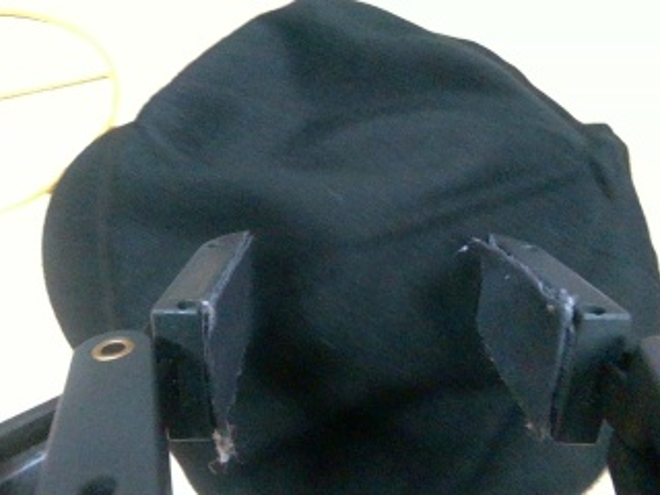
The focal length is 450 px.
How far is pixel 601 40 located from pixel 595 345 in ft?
1.176

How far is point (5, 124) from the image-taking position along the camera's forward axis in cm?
23.7

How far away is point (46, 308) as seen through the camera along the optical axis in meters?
0.195

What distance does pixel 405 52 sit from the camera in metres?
0.175

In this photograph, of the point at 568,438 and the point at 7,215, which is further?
the point at 7,215

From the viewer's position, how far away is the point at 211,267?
0.292 ft

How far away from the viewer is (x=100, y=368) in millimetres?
64

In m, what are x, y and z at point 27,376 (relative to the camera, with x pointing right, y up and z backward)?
(-0.125, -0.053, -0.181)

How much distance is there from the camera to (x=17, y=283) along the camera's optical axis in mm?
198

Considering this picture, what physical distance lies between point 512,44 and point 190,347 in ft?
1.111

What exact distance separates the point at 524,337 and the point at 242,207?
0.097 meters

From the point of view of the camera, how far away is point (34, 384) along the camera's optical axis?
0.179 metres

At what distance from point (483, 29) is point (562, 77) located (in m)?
0.066

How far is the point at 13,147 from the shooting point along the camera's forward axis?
23.1 cm

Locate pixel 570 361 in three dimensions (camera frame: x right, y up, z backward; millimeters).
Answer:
(40, -19, -75)

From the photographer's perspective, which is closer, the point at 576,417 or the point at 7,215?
the point at 576,417

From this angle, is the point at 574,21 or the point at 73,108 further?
the point at 574,21
